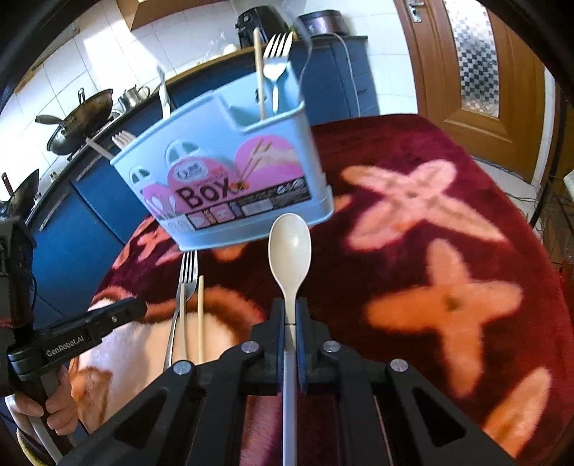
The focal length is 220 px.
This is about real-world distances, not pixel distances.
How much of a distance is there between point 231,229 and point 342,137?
0.763 feet

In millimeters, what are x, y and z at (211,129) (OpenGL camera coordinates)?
(-54, 85, -134)

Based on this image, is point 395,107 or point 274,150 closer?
point 274,150

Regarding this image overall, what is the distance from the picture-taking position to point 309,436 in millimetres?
86

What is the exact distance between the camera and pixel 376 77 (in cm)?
102.5

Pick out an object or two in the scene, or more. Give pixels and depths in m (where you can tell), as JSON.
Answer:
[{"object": "white spoon", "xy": [290, 247], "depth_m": 0.144}, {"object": "metal fork", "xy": [189, 280], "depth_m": 0.198}, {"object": "cloth", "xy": [431, 222], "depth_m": 0.154}, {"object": "light blue utensil box", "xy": [230, 169], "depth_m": 0.160}, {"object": "wooden door", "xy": [477, 65]}, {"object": "chopstick", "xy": [259, 72], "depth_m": 0.145}]

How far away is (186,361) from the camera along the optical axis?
0.064 metres

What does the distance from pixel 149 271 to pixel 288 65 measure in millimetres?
272

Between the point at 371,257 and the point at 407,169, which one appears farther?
the point at 407,169

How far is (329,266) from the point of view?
0.160 meters

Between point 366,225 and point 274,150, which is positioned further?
point 366,225

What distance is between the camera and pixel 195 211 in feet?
0.639

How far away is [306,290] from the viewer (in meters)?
0.151

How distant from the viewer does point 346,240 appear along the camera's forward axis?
0.565 feet

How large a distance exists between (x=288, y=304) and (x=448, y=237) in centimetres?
13.0

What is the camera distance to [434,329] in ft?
0.329

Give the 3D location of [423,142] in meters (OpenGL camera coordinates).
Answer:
(0.189, 0.149, -0.238)

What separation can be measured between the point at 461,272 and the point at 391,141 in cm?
22.6
